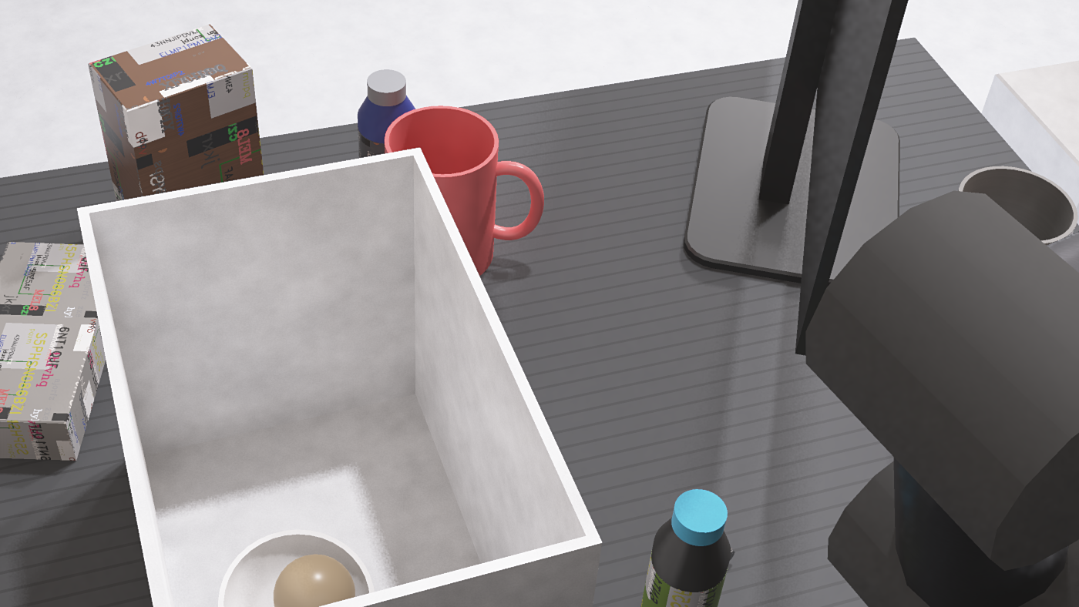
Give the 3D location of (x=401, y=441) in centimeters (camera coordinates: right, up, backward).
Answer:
(-9.5, -9.5, -96.1)

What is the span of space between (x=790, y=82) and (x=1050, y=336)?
59.3 cm

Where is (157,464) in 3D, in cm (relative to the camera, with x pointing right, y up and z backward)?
(-25.5, -10.8, -93.6)

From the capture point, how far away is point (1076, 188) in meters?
2.211

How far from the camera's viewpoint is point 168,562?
88.2cm

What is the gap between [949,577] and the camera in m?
0.631

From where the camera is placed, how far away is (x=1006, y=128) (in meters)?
2.356

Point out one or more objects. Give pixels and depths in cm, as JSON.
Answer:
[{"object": "ball", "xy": [313, 582], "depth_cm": 78.3}, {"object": "box", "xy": [47, 350], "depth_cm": 95.2}]

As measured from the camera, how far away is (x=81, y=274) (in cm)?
100.5

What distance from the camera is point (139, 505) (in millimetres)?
649

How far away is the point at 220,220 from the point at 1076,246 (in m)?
0.476

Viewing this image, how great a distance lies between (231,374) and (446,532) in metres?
0.174

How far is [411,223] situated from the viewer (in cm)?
87.7

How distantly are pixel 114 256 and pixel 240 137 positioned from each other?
23.9cm

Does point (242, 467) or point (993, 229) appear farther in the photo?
point (242, 467)

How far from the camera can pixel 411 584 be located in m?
0.627

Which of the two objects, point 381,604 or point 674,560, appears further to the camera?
point 674,560
